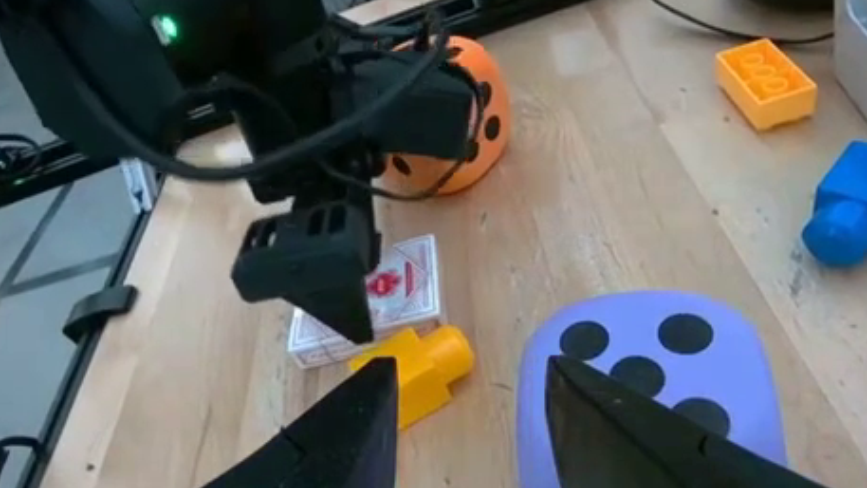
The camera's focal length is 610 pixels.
The separation between the fingertips and the purple die at (670, 340) measures 11.9 cm.
Lining my fingers up with the box at (405, 280) takes a sideways move of 1.4 cm left.
The forward distance from the fingertips along the approach axis to the box at (405, 280) is 24.2 cm.
